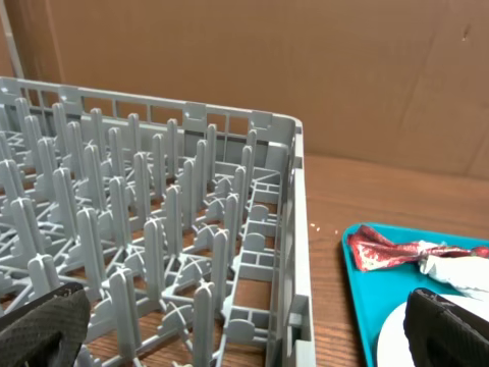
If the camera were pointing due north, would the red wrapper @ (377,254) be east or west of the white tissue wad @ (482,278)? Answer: west
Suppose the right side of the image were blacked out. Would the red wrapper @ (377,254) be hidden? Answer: yes
